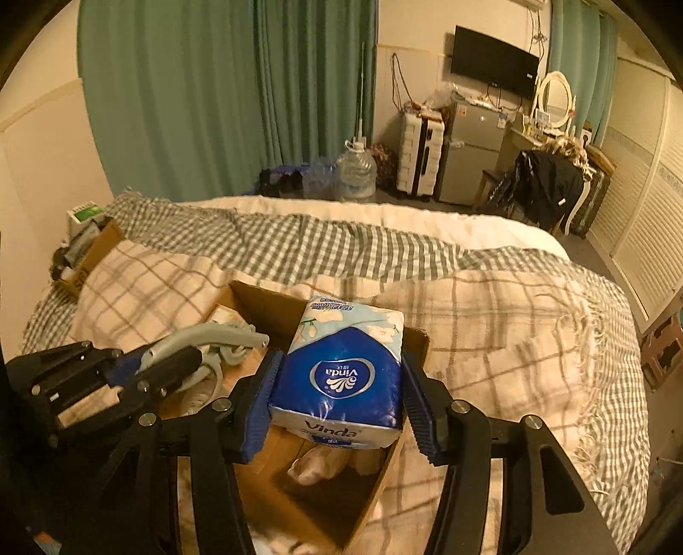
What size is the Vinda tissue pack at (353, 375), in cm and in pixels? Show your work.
Physical size ≈ 4.7 cm
Edge pixels: (284, 363), (401, 385)
Size in the image = √((401 - 284)² + (385 - 363)²) = 119 px
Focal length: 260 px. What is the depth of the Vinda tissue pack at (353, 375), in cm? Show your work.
Depth = focal length × physical size / size in the image = 260 × 4.7 / 119 = 10.3 cm
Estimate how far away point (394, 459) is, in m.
0.13
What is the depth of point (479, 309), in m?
0.26
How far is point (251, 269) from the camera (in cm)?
34.9
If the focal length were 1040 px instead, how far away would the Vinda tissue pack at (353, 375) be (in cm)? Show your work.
Depth = focal length × physical size / size in the image = 1040 × 4.7 / 119 = 41.1 cm
